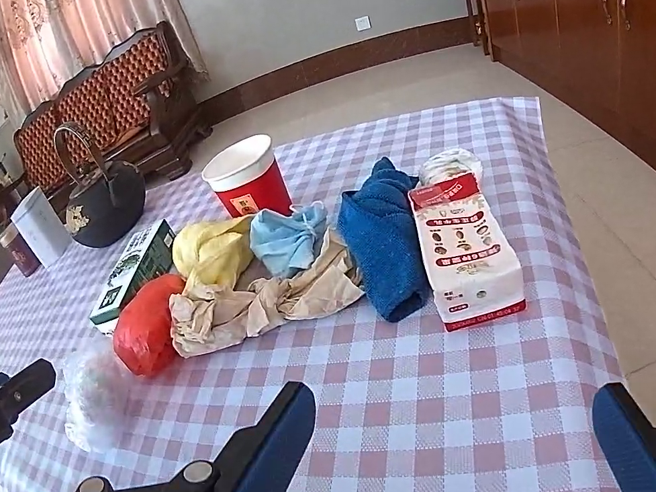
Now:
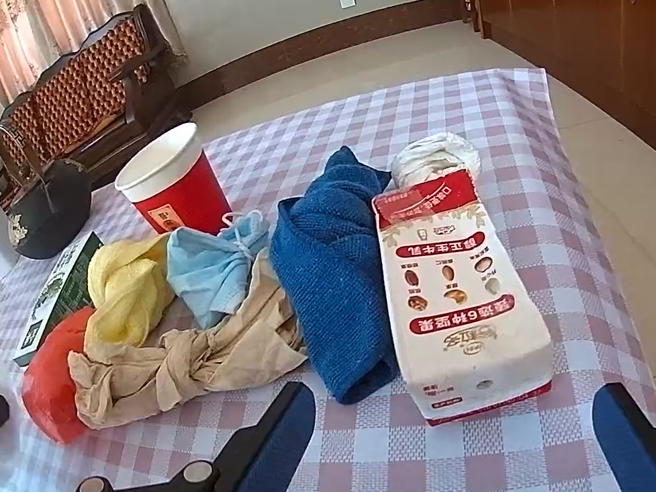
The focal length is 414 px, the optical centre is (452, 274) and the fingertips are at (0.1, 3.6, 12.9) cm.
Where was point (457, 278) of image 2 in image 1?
[465, 237]
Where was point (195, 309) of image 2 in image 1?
[274, 268]
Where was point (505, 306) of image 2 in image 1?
[495, 250]
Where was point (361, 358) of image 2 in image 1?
[402, 289]
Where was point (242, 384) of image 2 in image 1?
[314, 312]
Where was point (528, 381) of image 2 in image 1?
[509, 296]
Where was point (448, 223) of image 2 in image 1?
[460, 207]
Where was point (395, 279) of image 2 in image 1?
[425, 238]
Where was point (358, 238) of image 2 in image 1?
[400, 215]
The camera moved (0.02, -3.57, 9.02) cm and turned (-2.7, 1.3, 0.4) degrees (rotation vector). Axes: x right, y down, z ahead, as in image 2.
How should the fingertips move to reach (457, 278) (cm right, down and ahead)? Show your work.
Same point in image 1: (465, 237)
Lens distortion: small
With the camera's turn undone = (465, 237) rotated by (2.7, -1.3, -0.4) degrees = (455, 217)
Disparity in y = 217 - 278 = -61 px
Pixels from centre = 217 - 274 = -57 px
Depth = (focal length * move down - pixels from centre * move ahead) / disparity = (414 * (-3.57) - (-57) * 9.02) / (-61) = (-1477.98 - (-514.14)) / (-61) = -963.84 / (-61) = 15.8 cm
Right of the camera = (x - centre x) * depth / focal length = (457 - 452) * 15.8 / 414 = 0.2 cm
Down from the camera = (y - centre y) * depth / focal length = (278 - 274) * 15.8 / 414 = 0.2 cm
Offset = (right, down, depth) - fingertips = (0.2, 0.2, 15.8) - (0.1, 3.6, 12.9) = (0.1, -3.4, 2.9) cm
Between the fingers? no
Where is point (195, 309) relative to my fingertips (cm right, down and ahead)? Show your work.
Same point in image 1: (274, 268)
Lens distortion: too large to triangulate
Estimated depth: about 19.2 cm
Right of the camera: about -13.9 cm
Down from the camera: about 1.9 cm
Offset = (right, down, depth) - fingertips = (-13.9, 1.9, 19.2) - (0.1, 3.6, 12.9) = (-14.0, -1.7, 6.3) cm
Between the fingers? no
